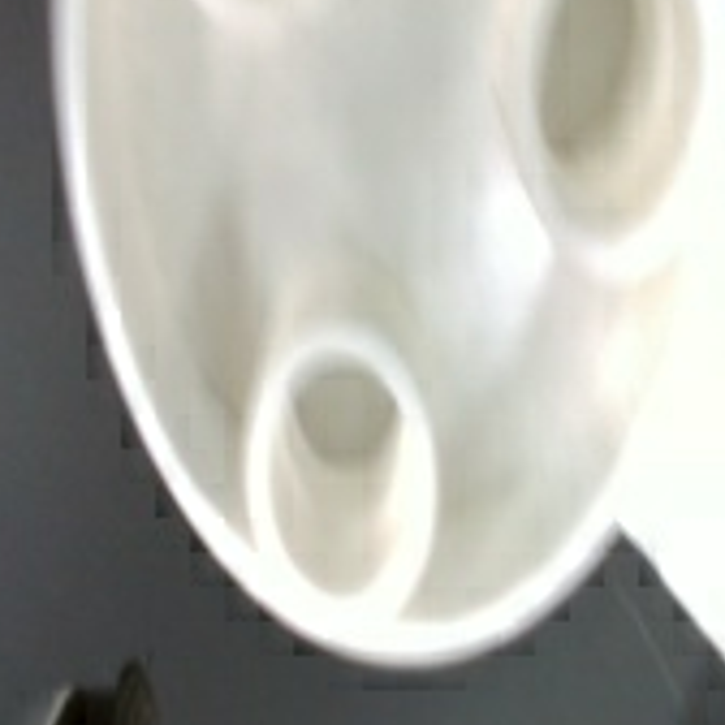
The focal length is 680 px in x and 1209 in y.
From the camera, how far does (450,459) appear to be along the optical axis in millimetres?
150

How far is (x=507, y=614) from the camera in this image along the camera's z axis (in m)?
0.155

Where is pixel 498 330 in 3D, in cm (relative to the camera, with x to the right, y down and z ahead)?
(2.9, -0.4, 14.4)

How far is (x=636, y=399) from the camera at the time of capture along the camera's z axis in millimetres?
146

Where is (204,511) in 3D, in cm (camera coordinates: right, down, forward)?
(-3.4, 1.8, 14.8)

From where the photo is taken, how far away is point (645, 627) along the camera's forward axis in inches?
6.24

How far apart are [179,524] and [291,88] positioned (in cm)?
6.0

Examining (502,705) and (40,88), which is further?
(502,705)

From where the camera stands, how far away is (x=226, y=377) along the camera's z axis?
147 mm

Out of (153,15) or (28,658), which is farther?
(28,658)

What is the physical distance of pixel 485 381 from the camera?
146 millimetres

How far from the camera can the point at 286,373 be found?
143 mm

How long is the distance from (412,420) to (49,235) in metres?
0.076

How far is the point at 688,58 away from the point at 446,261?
52 mm

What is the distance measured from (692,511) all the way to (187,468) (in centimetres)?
11.2

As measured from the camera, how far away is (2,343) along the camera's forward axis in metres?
0.146

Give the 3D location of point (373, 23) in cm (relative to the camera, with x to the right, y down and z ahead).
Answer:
(0.2, -3.7, 13.2)

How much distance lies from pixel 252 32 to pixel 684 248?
0.298 feet

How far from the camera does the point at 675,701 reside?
16.2 centimetres

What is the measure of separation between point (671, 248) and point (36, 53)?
12.7 cm
